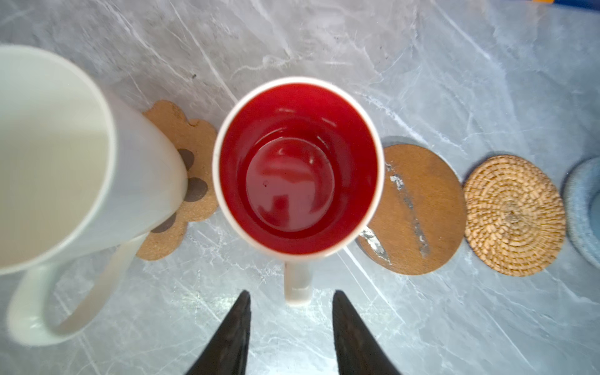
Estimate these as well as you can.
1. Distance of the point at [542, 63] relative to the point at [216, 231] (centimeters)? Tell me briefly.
Close to 37.8 cm.
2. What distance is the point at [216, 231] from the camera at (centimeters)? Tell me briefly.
I'd estimate 18.4 cm.
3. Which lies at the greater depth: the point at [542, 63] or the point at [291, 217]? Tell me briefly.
The point at [542, 63] is deeper.
